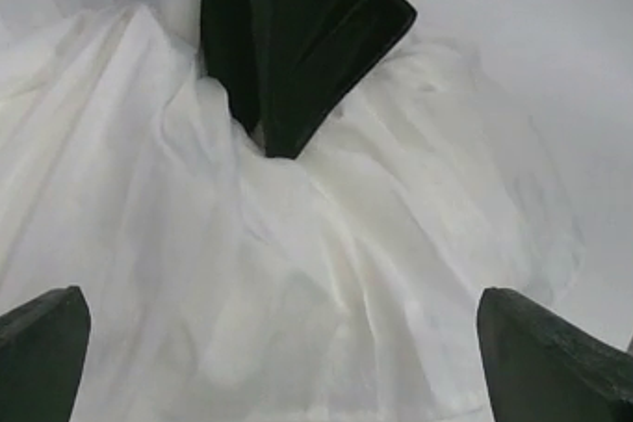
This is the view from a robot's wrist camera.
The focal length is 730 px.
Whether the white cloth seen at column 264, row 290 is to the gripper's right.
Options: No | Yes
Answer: No
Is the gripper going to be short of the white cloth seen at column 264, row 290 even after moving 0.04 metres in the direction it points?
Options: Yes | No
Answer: Yes
